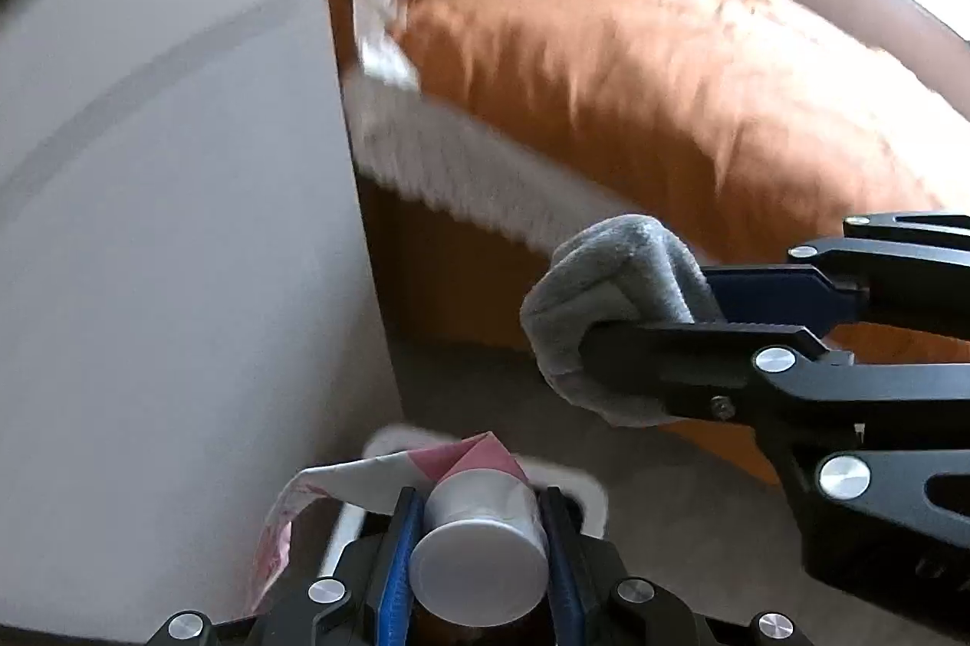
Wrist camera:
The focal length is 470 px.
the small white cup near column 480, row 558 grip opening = 0.026 m.
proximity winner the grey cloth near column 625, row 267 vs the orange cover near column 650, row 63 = The grey cloth.
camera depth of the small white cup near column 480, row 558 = 0.090 m.
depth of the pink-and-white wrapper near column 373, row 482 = 0.133 m.
